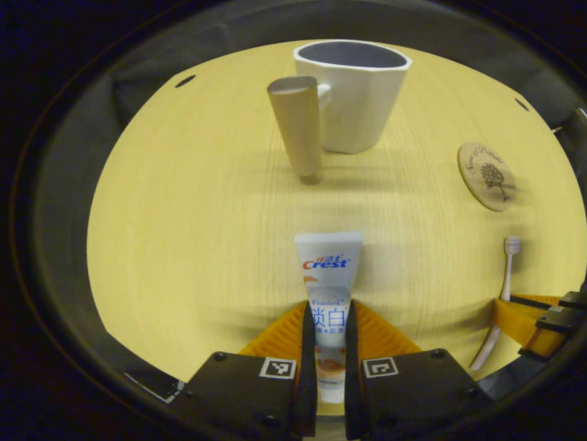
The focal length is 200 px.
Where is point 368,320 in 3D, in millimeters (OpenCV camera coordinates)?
(46, 74, 105)

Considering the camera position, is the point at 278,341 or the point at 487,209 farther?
the point at 487,209

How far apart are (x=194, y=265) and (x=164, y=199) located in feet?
0.32

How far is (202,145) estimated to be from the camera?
0.21 m

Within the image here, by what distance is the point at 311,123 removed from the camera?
9.0 centimetres

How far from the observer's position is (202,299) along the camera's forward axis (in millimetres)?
161

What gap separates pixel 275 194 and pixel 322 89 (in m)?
0.11

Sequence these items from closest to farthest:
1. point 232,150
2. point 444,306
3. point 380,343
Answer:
1. point 380,343
2. point 444,306
3. point 232,150

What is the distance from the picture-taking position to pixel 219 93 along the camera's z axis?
0.24 m

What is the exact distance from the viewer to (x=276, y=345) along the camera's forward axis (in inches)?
3.33

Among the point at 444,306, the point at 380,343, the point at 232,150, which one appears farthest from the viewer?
the point at 232,150

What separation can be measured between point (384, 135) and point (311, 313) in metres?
0.20

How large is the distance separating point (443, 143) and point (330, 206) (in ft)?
0.54

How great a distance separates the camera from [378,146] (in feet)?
0.56

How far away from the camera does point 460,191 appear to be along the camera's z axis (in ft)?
0.47

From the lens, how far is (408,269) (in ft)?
0.45

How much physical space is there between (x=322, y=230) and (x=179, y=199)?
161mm

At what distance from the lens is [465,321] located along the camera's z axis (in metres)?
0.11

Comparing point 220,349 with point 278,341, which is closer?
point 278,341

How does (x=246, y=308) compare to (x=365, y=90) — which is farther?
(x=246, y=308)

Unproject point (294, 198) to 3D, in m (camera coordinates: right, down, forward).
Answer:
(0.000, -0.021, 0.168)

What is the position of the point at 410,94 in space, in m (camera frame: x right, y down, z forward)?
(0.155, -0.212, 0.189)

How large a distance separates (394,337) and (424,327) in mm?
77
